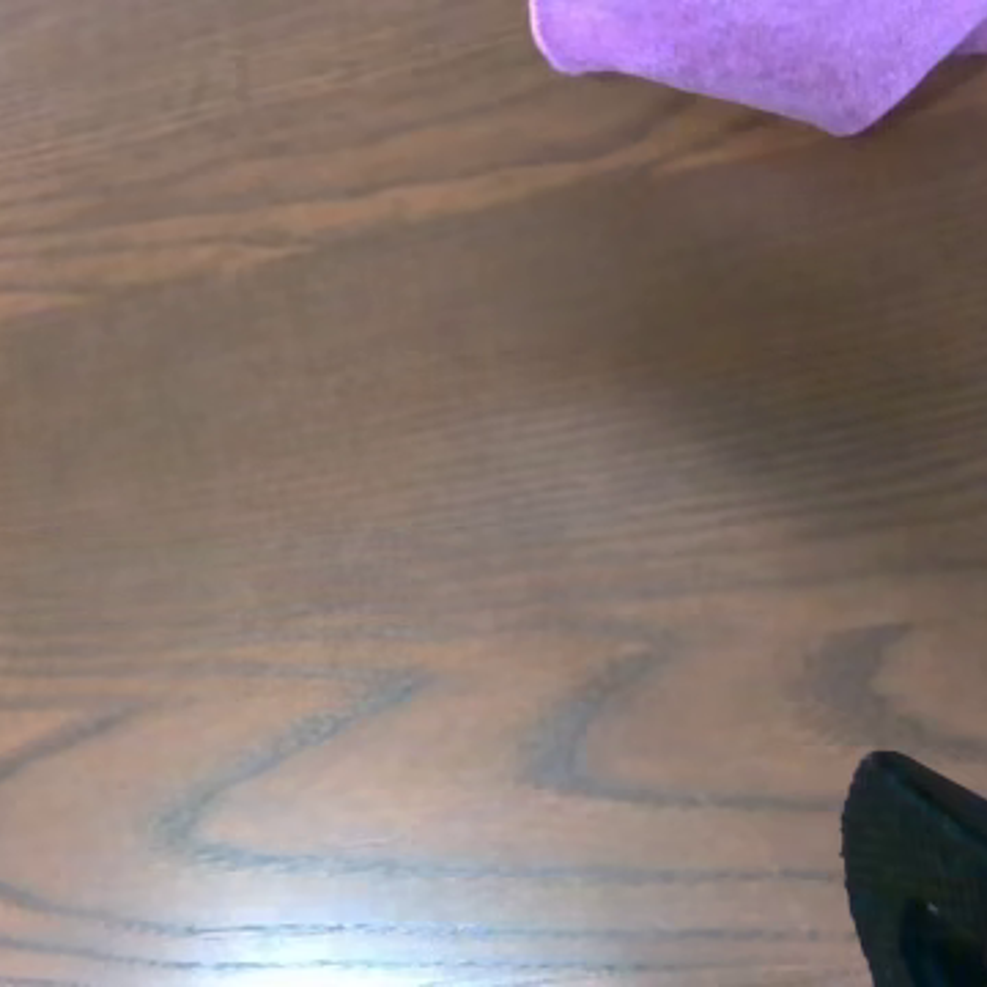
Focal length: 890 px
* **Wrist camera up/down from the gripper axis toward the purple cloth near 815,58:** Up.
* **lateral correction for the purple cloth near 815,58:** Right.
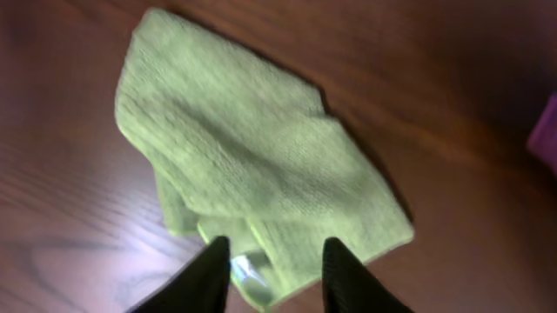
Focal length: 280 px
* **lateral correction for the purple cloth near 542,142:** Right.
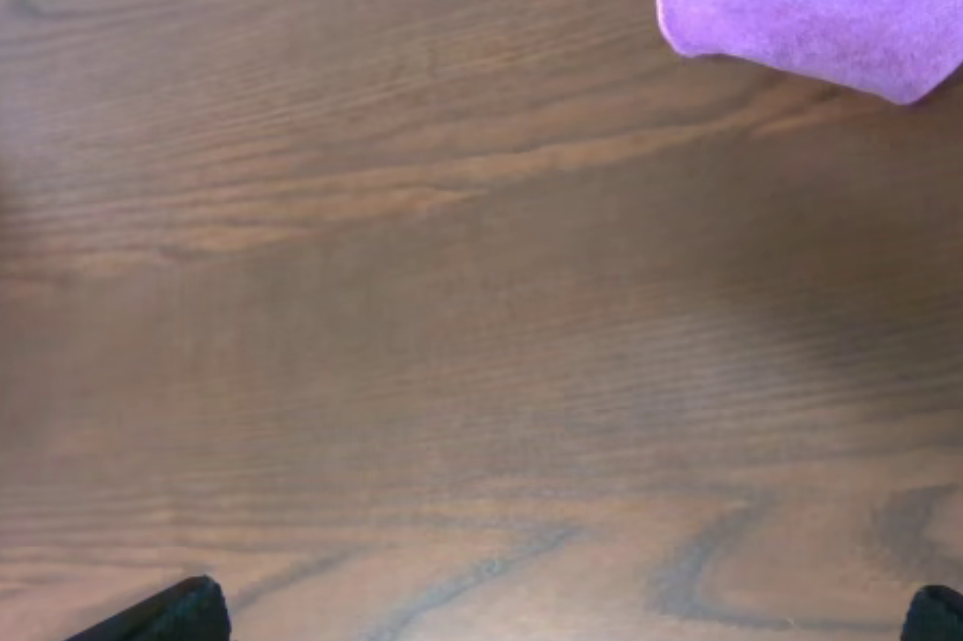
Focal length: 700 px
* **lateral correction for the purple cloth near 880,43:** Right.
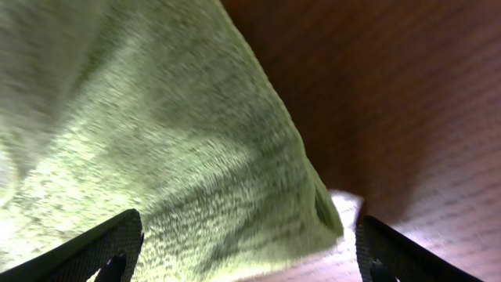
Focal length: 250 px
* **lateral correction for the cloth near 146,125:** Left.
